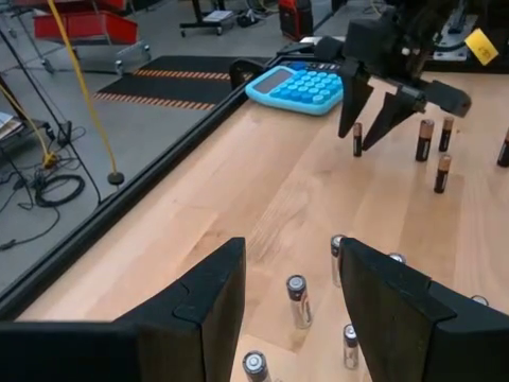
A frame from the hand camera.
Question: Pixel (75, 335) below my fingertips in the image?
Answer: Yes

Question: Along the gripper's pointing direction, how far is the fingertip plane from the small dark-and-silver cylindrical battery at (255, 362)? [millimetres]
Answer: 62 mm

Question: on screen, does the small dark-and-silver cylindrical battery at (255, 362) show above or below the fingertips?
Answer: Below

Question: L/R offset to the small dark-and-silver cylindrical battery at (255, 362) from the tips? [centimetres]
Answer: Left: 1.7 cm

